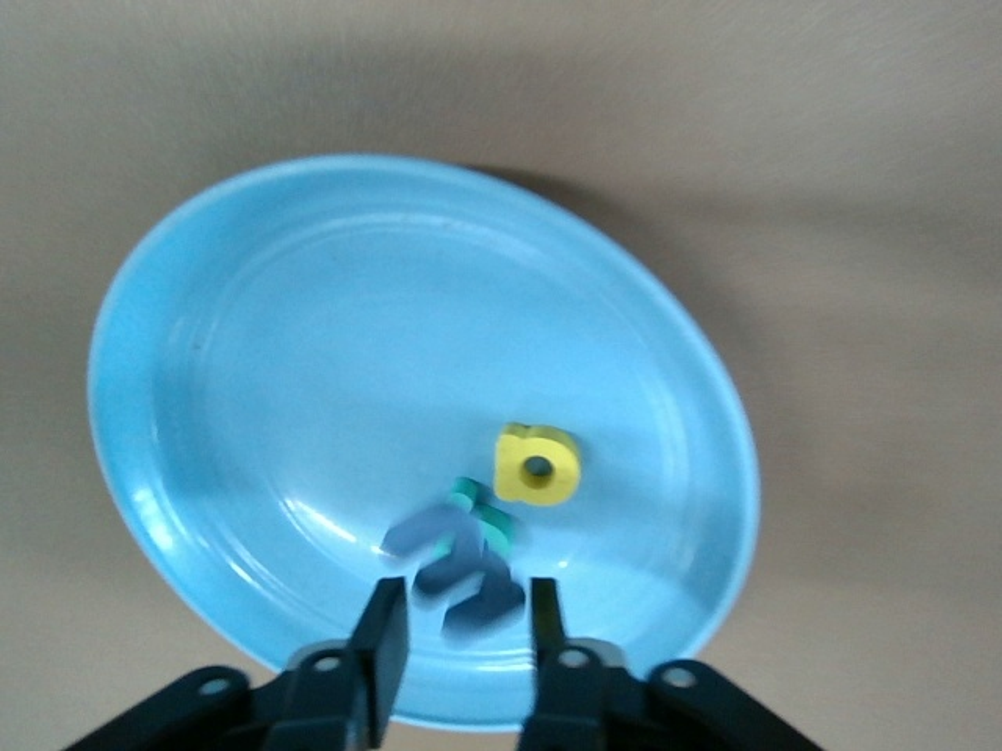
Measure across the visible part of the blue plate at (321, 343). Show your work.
Physical size: about 18.5 cm
Edges: (89, 407), (745, 418)
Size in the image = sqrt((745 - 89)^2 + (418 - 407)^2) = 656 px
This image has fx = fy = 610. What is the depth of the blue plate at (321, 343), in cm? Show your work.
Depth = focal length * physical size / size in the image = 610 * 18.5 / 656 = 17.2 cm
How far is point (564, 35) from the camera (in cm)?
13.9
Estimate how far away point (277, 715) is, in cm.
10.4
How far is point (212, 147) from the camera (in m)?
0.165
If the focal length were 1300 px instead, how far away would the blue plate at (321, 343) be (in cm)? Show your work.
Depth = focal length * physical size / size in the image = 1300 * 18.5 / 656 = 36.7 cm
